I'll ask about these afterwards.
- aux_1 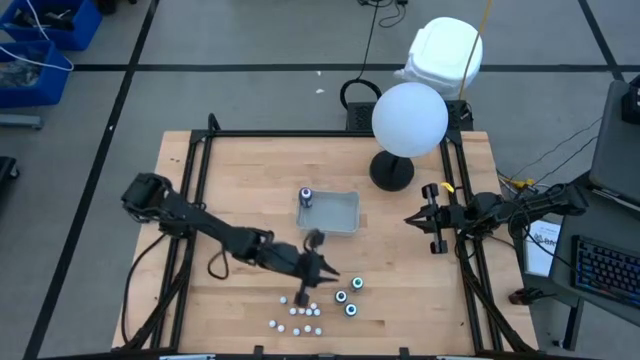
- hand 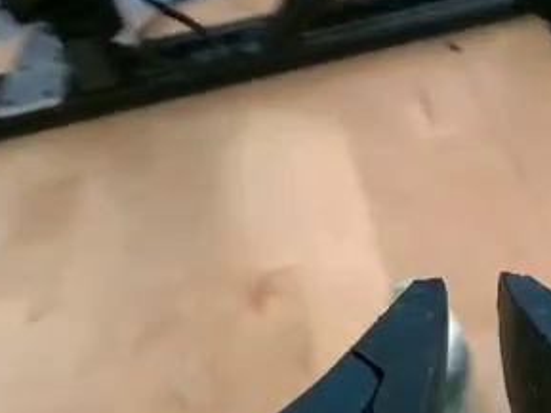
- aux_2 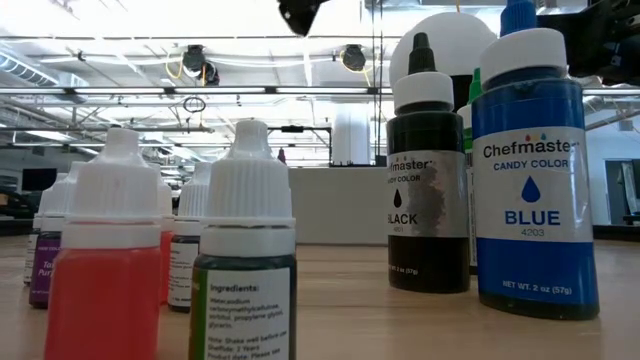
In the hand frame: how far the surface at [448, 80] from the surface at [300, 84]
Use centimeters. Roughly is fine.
I'd say 12 cm.

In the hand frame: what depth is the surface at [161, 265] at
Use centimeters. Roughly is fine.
Estimated at 39 cm.

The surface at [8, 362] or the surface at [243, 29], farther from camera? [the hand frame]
The surface at [243, 29] is the more distant one.

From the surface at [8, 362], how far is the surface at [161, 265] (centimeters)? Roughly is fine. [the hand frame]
They're about 9 cm apart.

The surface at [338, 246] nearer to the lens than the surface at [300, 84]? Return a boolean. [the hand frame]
true

